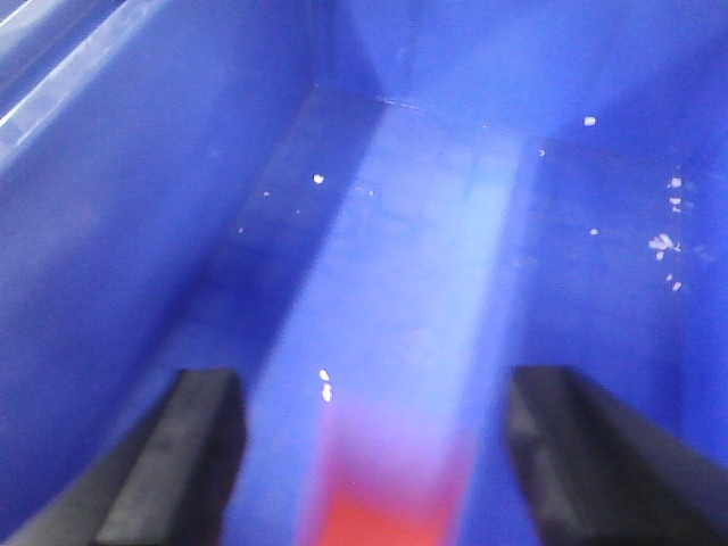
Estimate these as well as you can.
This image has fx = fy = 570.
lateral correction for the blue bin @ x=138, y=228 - left
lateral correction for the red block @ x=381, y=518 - right
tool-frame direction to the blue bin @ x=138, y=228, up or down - down
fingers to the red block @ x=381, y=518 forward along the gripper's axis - 11.8 cm
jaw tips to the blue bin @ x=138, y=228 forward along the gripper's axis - 18.1 cm
